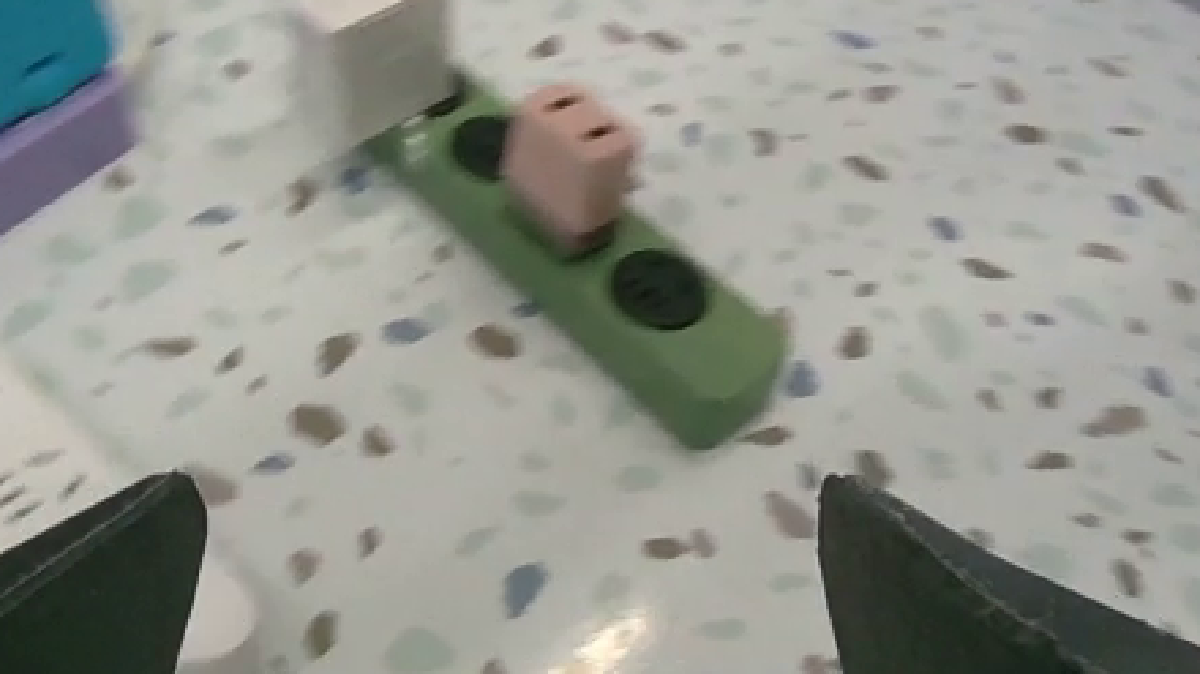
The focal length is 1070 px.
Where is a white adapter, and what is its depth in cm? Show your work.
Location: (369, 20)
Endpoints: (293, 81), (450, 11)
Size in the image = sqrt((450 - 293)**2 + (81 - 11)**2) = 172 px
Physical size ~ 6.2 cm
Depth = focal length * physical size / size in the image = 1070 * 6.2 / 172 = 38.6 cm
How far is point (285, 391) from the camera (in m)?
0.358
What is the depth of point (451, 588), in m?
0.319
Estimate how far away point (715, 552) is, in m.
0.340
